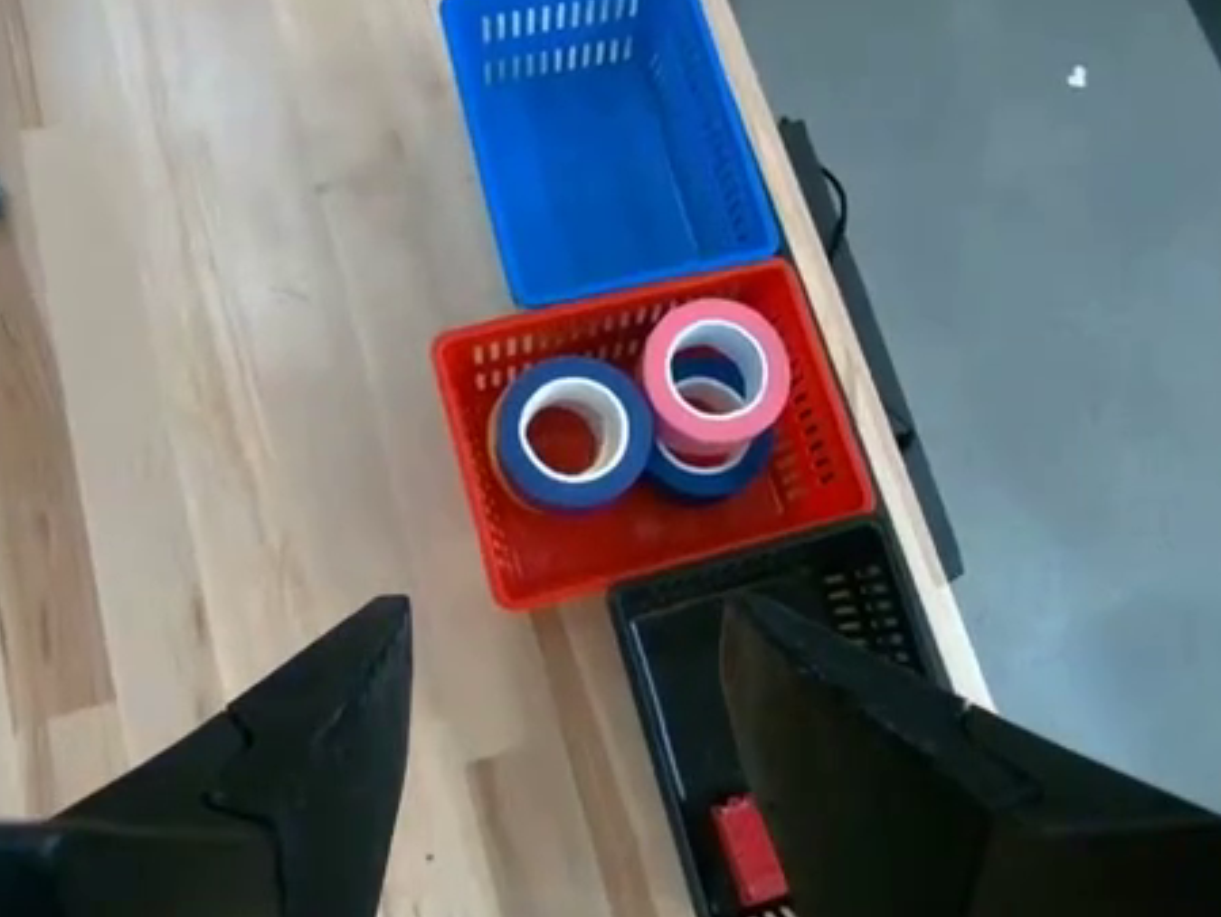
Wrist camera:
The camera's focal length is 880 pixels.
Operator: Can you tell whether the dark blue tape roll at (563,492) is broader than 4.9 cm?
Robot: Yes.
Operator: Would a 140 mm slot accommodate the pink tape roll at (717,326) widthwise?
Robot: Yes.
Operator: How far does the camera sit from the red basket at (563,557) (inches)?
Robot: That's 15.2 in.
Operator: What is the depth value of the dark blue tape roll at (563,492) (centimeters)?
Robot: Depth: 34.3 cm.
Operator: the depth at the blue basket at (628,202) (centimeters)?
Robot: I'd estimate 42.5 cm.
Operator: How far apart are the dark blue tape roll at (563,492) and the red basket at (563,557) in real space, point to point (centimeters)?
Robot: Approximately 5.2 cm.
